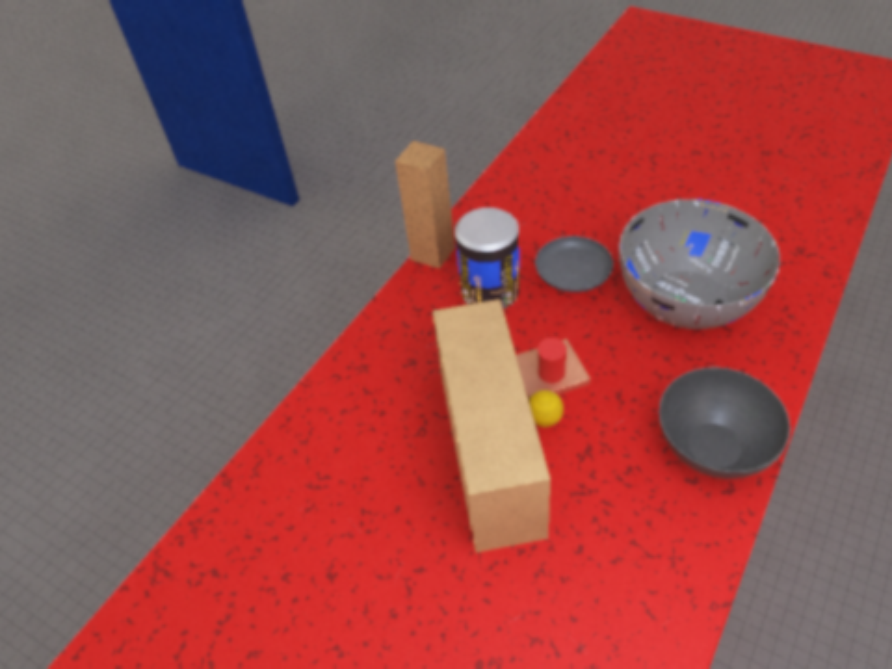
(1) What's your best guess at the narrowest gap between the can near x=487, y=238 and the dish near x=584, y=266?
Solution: 2.6 centimeters
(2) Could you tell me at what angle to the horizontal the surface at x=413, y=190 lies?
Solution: 90 degrees
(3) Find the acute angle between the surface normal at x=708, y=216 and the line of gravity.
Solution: 79 degrees
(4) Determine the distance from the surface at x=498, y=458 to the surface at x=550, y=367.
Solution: 18.5 centimeters
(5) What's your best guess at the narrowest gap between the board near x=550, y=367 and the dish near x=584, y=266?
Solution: 7.6 centimeters
